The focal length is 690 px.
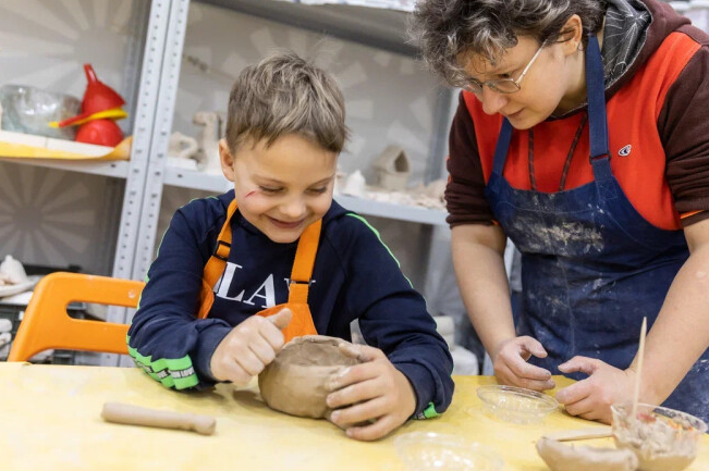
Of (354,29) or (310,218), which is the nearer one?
(310,218)

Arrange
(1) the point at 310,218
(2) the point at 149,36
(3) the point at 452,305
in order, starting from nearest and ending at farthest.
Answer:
(1) the point at 310,218, (2) the point at 149,36, (3) the point at 452,305

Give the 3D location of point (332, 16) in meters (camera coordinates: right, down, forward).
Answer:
(-0.08, -0.79, 2.47)

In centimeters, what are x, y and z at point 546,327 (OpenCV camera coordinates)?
(37, 18, 134)

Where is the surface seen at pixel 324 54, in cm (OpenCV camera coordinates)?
(-8, -49, 187)

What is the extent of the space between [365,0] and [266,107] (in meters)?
1.26

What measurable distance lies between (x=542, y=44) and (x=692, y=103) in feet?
0.80

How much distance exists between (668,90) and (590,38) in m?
0.15

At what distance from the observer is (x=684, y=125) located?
3.38 feet

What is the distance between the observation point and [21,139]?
5.83 feet

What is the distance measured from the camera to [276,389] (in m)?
0.82

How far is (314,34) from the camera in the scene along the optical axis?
264 cm

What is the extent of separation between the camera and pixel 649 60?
3.59 ft

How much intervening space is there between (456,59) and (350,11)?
1438 millimetres

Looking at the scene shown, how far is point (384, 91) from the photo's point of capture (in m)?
2.82

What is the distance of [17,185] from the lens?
2296mm

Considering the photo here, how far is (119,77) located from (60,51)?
7.7 inches

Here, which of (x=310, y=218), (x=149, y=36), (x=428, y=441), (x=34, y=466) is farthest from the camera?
(x=149, y=36)

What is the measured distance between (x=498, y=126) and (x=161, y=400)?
0.78 meters

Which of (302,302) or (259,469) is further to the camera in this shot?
(302,302)

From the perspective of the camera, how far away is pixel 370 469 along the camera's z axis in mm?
682

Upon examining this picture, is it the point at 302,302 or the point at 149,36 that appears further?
the point at 149,36

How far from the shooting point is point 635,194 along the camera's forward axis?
3.65 ft
